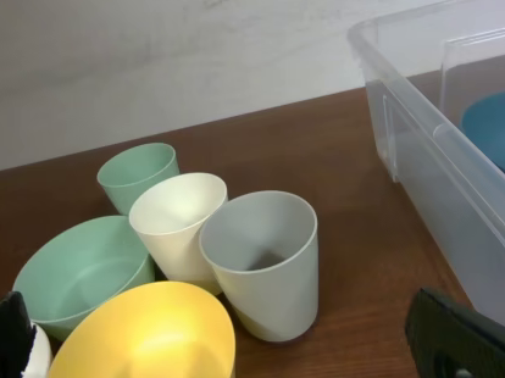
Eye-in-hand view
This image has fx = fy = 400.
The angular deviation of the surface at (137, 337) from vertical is 19°.
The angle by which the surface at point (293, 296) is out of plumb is 11°.
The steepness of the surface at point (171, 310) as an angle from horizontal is 81°.
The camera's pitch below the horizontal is 33°.
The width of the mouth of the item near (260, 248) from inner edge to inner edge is 7.0 centimeters.
